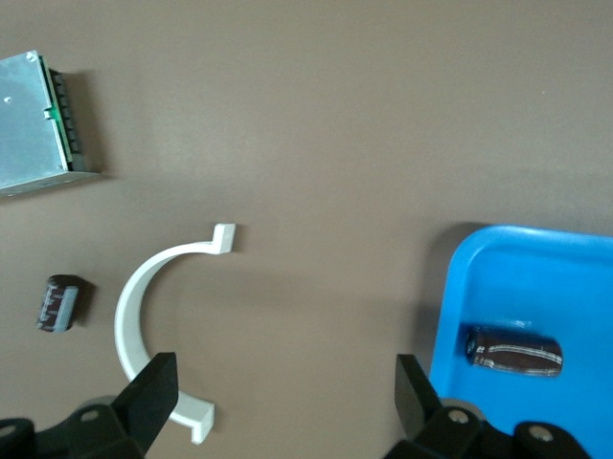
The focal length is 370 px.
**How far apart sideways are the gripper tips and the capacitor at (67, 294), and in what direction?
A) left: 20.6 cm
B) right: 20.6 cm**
A

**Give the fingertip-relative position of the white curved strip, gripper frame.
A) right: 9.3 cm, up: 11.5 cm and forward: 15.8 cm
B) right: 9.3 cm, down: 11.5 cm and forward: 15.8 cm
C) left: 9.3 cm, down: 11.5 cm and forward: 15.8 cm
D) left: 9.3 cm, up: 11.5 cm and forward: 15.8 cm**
C

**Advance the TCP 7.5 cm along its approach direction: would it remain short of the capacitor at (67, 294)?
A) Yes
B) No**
A

